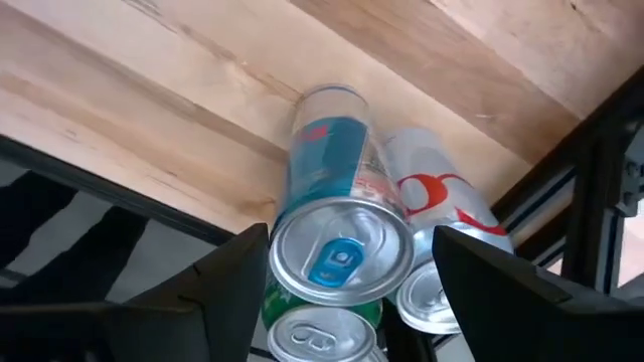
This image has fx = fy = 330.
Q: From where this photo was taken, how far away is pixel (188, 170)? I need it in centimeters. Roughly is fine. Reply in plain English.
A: Pixel (188, 170) is at a depth of 26 cm.
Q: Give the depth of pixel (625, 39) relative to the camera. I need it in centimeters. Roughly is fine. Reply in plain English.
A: Pixel (625, 39) appears at a camera distance of 20 cm.
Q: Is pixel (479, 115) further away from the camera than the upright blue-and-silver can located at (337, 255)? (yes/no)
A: yes
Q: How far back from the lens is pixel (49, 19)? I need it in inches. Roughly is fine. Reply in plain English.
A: Looking through the camera, pixel (49, 19) is about 8 in away.
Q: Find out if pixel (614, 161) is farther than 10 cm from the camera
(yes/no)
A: yes
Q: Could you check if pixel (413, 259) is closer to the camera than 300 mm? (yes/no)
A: yes
